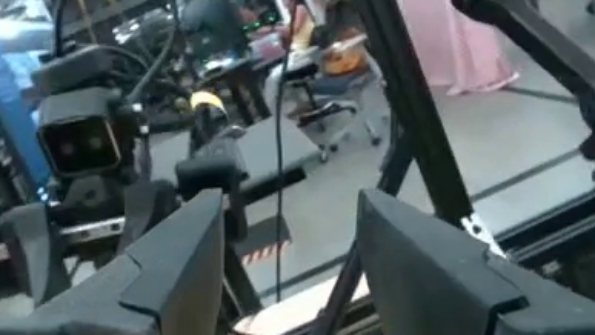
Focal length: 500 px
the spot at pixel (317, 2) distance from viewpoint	12 ft
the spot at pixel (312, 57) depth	12 ft
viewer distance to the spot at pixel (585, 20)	14 ft
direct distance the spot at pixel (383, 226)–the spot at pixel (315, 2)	13 ft
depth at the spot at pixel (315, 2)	12 ft
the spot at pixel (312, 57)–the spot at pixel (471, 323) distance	12 ft
